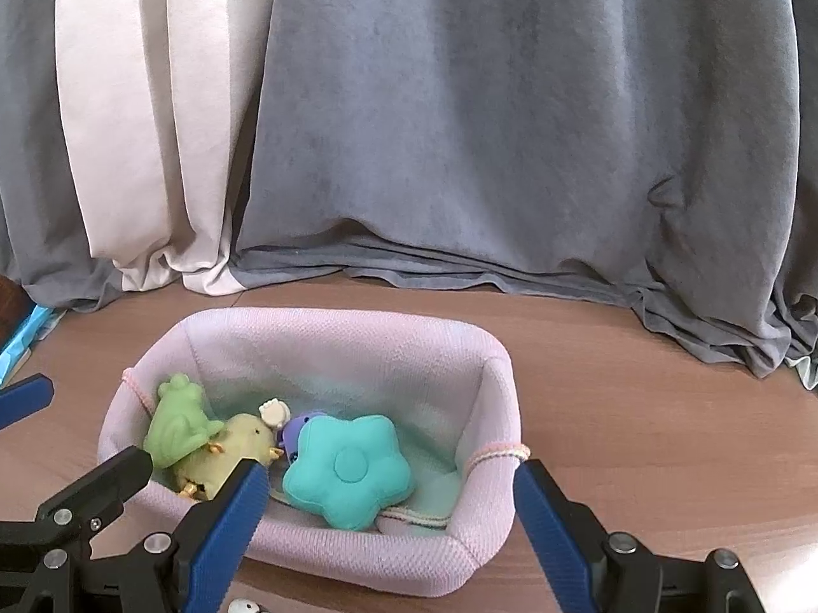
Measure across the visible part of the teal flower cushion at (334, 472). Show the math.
Actual span ≈ 7.6 cm
Edges: (285, 472), (411, 472)
Span in the image = 411 - 285 = 126 px
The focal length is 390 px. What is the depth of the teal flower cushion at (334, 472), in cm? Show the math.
Distance = focal length * actual span / span in the image = 390 * 7.6 / 126 = 23.5 cm
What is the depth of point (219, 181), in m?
0.389
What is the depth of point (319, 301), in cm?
46.2
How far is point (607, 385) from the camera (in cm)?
33.7
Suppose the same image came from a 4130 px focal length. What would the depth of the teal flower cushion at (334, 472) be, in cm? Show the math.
Distance = focal length * actual span / span in the image = 4130 * 7.6 / 126 = 249.1 cm
